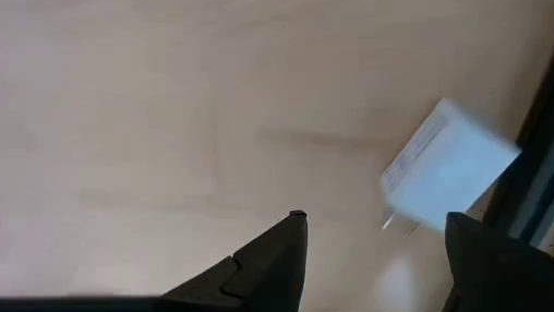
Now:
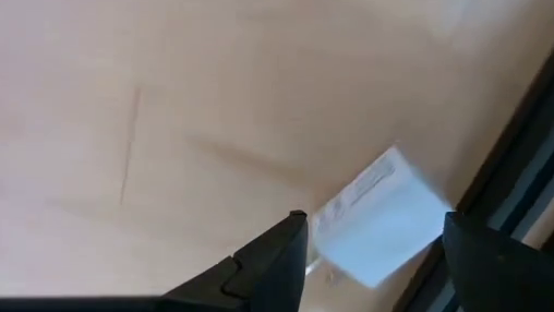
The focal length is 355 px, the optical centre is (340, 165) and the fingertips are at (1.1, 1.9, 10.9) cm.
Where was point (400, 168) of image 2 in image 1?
[454, 118]
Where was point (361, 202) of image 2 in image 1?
[422, 157]
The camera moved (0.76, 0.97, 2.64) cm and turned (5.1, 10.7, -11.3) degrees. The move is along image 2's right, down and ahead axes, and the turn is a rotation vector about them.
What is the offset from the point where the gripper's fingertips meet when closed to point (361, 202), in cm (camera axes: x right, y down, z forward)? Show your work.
In image 1: (422, 157)
Lens distortion: small
With the camera's turn undone = (422, 157) rotated by (-5.1, -10.7, 11.3) degrees = (352, 198)
Parallax in x = 352 - 361 = -9 px, too small to triangulate
Estimated depth ≈ 13.5 cm
Right of the camera = (x - centre x) * depth / focal length = (361 - 340) * 13.5 / 355 = 0.8 cm
Down from the camera = (y - centre y) * depth / focal length = (202 - 165) * 13.5 / 355 = 1.4 cm
From the fingertips = (right, down, depth) - fingertips = (0.8, 1.4, 13.5) - (1.1, 1.9, 10.9) = (-0.3, -0.5, 2.6) cm
Is that point where the fingertips would close? no
